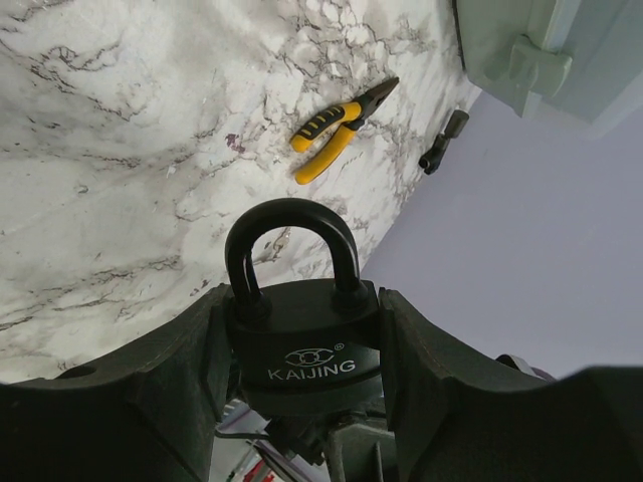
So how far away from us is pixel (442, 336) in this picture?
9.4 centimetres
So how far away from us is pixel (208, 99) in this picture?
22.2 centimetres
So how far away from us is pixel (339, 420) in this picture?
18.4 centimetres
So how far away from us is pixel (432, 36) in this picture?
42.6 centimetres
